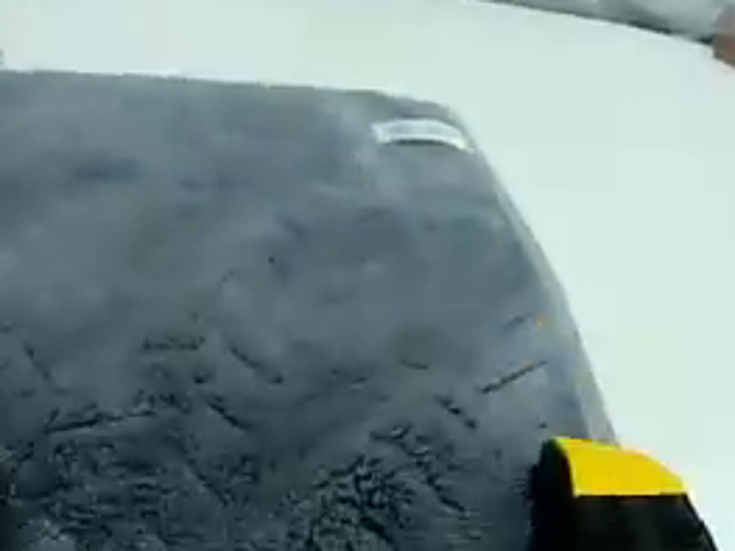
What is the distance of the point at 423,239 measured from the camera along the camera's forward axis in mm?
216

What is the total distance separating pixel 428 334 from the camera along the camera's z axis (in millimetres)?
169

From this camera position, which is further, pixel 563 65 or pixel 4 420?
pixel 563 65

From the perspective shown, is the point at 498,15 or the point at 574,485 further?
the point at 498,15

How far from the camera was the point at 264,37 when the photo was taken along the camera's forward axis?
1.725 feet

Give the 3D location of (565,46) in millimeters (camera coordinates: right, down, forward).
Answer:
(263, -275, 685)

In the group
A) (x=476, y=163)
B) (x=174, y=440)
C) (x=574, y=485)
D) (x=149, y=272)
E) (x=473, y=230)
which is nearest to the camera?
(x=574, y=485)

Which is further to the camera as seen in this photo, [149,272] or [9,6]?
[9,6]

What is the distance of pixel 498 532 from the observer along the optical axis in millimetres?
115

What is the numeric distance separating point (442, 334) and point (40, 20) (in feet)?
2.059

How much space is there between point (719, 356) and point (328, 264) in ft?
0.467

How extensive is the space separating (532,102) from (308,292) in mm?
314

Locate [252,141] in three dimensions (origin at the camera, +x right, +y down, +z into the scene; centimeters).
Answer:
(-5.5, -6.5, 27.7)

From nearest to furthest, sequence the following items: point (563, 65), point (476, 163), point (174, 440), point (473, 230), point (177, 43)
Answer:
point (174, 440) → point (473, 230) → point (476, 163) → point (177, 43) → point (563, 65)

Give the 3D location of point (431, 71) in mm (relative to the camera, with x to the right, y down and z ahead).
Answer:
(57, -166, 471)

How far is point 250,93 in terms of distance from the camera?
342 mm

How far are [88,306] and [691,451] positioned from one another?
177mm

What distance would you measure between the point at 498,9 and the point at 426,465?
3.137 feet

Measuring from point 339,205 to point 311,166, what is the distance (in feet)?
0.123

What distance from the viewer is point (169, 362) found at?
146 mm

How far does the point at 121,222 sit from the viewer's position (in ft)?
0.656

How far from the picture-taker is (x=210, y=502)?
113mm

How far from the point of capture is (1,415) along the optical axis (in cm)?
11.8
